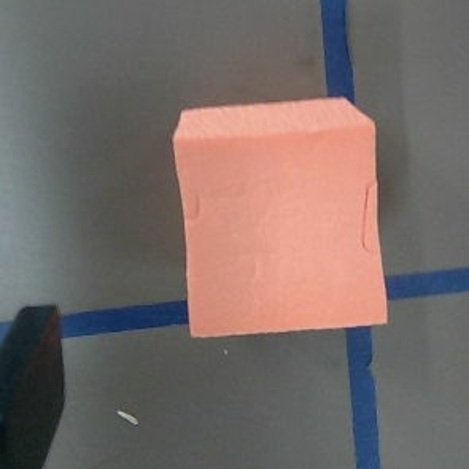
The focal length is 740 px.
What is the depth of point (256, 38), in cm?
27.3
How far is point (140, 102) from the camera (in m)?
0.276
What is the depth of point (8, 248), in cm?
28.5
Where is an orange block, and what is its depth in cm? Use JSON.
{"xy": [274, 175], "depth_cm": 22.5}
